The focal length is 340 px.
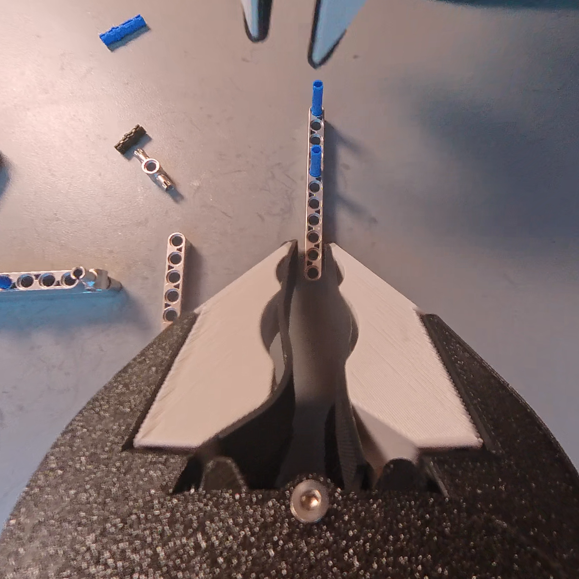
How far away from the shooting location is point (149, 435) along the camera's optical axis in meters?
0.068

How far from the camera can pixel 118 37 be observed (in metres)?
0.180

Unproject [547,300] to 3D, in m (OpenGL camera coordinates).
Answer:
(0.118, -0.005, -0.145)

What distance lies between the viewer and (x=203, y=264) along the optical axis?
0.156 metres

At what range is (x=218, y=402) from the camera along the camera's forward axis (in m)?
0.074

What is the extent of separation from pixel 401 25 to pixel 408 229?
119 mm

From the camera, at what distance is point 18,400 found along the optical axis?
146 mm

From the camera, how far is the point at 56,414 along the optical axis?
0.144 m

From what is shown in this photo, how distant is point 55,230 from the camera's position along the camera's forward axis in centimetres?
16.1

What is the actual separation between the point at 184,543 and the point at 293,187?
0.141 meters

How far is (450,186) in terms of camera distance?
159 millimetres

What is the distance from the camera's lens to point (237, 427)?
0.068m

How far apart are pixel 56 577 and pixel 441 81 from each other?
0.222 m

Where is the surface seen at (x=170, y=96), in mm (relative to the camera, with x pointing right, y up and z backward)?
(-58, 97, -174)

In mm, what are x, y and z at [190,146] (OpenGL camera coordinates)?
(-47, 70, -168)

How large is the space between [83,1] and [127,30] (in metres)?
0.034
